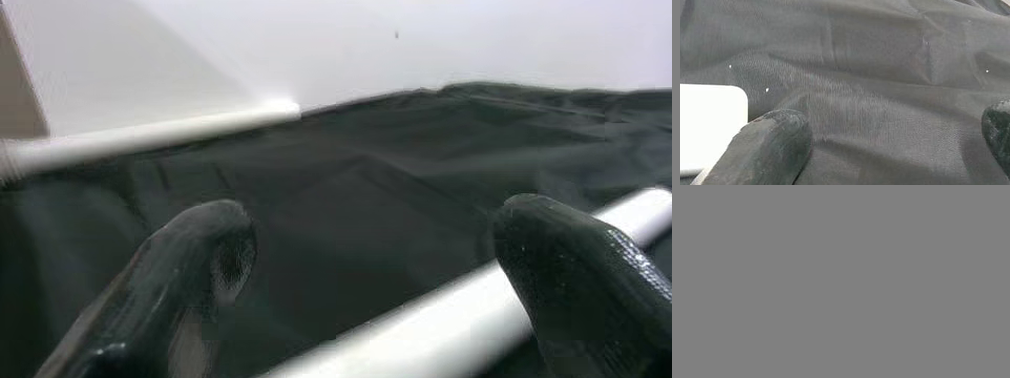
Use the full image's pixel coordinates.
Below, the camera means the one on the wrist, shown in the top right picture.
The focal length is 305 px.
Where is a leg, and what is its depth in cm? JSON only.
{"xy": [681, 128], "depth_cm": 9.2}
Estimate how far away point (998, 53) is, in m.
0.178
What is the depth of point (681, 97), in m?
0.096
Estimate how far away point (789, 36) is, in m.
0.142
